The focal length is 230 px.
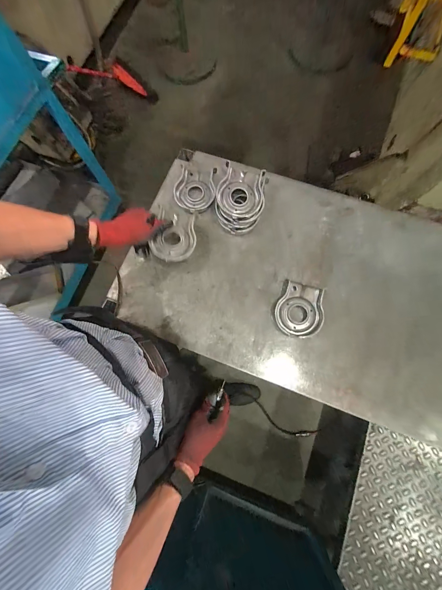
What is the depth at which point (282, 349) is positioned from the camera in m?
0.507

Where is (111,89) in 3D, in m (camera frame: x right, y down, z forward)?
(-0.741, -1.385, 1.564)

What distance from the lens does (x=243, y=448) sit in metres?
1.231

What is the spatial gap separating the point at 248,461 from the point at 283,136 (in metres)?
2.054

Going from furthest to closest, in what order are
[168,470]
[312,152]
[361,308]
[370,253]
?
1. [312,152]
2. [370,253]
3. [361,308]
4. [168,470]

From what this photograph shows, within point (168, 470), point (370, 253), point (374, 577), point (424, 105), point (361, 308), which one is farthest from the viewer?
point (424, 105)

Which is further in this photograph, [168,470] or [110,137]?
[110,137]

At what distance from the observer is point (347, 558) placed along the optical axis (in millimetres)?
763

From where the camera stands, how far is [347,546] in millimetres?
770

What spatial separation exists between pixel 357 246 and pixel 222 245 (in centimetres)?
33.2

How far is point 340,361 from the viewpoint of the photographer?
19.47 inches

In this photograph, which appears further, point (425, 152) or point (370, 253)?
point (425, 152)

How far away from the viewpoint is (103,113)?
5.298 ft

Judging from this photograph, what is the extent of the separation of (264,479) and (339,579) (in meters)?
0.411

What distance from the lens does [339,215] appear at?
0.591 m

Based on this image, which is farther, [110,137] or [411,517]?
[110,137]

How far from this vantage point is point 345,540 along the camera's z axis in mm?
778

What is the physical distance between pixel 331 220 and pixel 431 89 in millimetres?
1243

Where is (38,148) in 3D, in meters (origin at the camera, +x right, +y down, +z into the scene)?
(-1.098, -0.881, 1.396)

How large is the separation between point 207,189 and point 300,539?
125.6cm

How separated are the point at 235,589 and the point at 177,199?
1.034m

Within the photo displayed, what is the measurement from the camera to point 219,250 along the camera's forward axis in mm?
570

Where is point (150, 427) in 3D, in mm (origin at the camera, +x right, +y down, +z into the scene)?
(-97, 183, 320)
